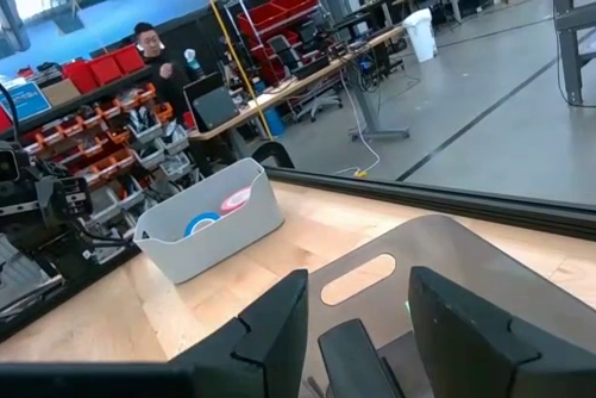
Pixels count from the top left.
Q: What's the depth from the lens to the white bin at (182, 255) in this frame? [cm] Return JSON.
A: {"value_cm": 50.2}
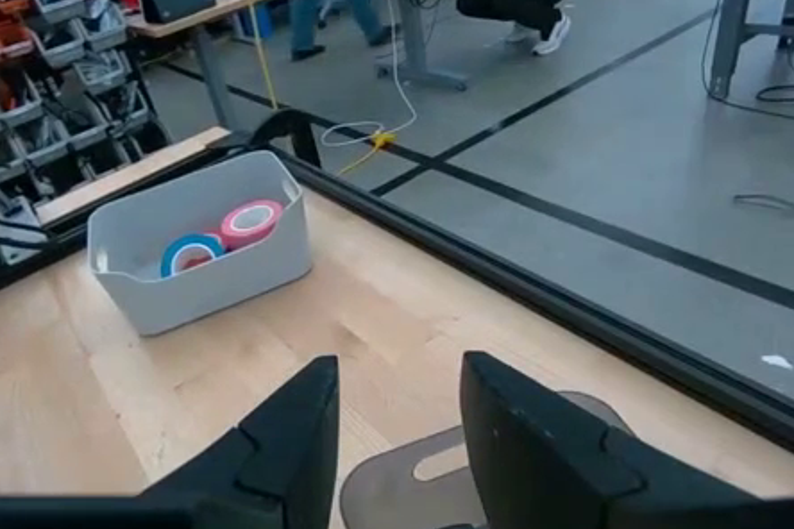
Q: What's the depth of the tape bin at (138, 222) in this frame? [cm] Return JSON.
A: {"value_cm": 59.2}
